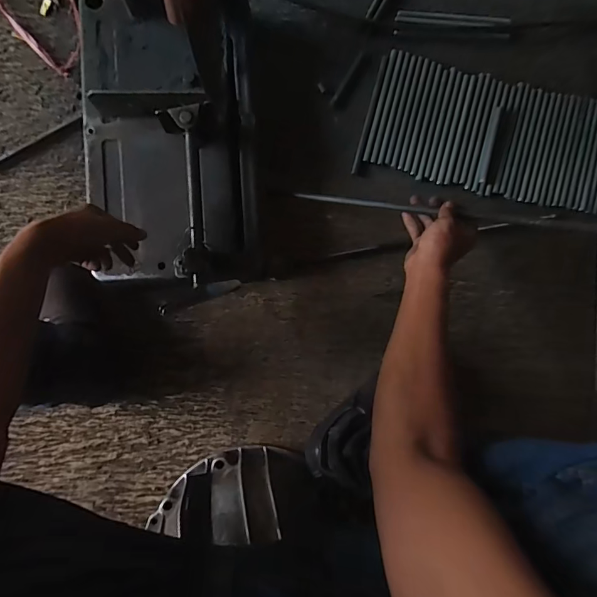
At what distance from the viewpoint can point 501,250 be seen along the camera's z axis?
2.343 ft

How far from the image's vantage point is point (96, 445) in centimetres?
66.1

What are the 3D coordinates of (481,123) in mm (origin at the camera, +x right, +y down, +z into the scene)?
(314, -301, 708)

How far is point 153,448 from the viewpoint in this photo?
26.32 inches

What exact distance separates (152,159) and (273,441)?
0.482 meters

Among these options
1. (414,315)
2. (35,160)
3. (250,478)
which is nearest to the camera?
(414,315)

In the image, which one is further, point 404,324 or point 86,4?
point 86,4

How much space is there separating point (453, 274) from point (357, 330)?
207 mm

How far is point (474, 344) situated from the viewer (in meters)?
0.709

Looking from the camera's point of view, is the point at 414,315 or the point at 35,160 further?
the point at 35,160

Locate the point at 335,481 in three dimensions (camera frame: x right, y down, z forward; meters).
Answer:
(0.051, 0.254, 0.572)

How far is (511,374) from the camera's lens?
2.285ft

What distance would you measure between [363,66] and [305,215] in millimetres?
279

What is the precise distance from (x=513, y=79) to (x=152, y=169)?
636 mm

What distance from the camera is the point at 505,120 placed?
27.91 inches

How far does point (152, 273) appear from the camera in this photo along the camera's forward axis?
0.615 meters

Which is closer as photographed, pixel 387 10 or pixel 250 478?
pixel 250 478

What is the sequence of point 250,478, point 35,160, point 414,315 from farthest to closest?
point 35,160, point 250,478, point 414,315

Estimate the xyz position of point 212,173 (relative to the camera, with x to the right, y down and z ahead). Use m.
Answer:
(-0.131, -0.190, 0.627)

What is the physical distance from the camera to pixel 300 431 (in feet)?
2.235

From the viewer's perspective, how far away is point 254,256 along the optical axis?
0.634m

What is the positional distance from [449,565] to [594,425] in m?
0.586

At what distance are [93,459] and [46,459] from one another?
0.074 m
